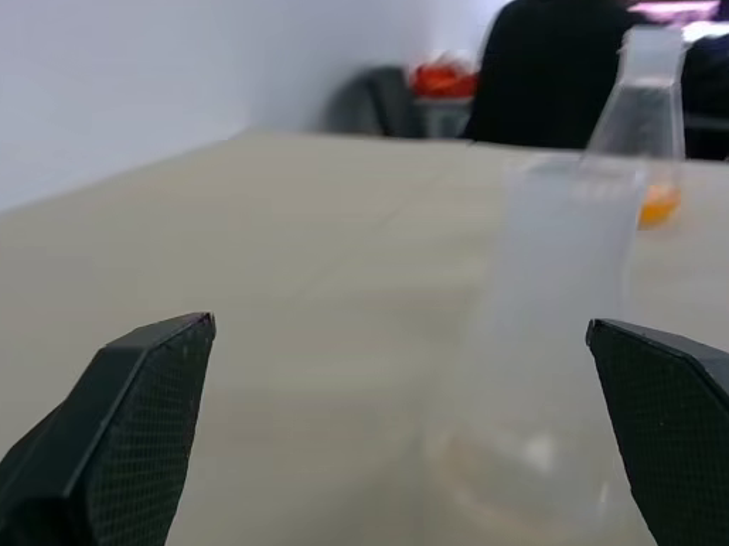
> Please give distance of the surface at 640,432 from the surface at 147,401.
72mm
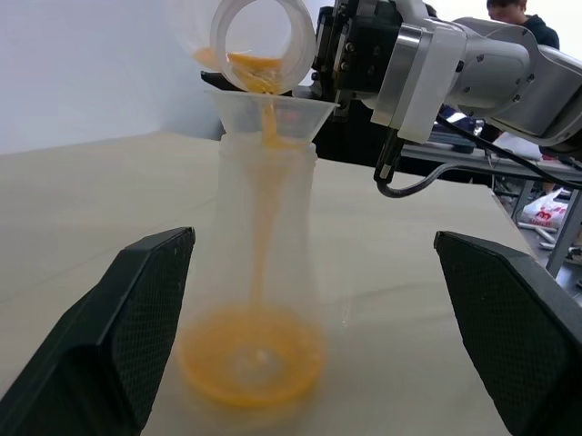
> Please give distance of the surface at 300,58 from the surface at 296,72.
7mm
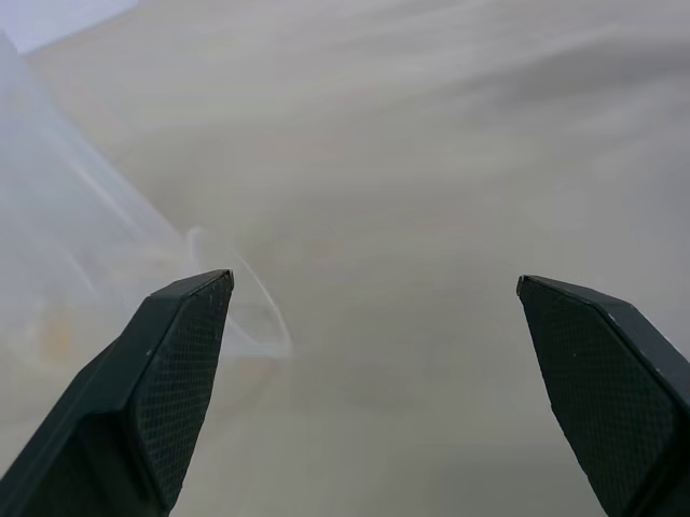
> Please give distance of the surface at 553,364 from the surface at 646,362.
25mm
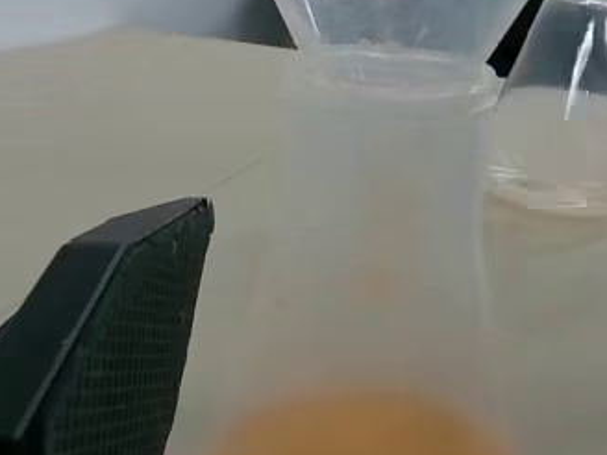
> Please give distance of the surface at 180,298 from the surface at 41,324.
25mm
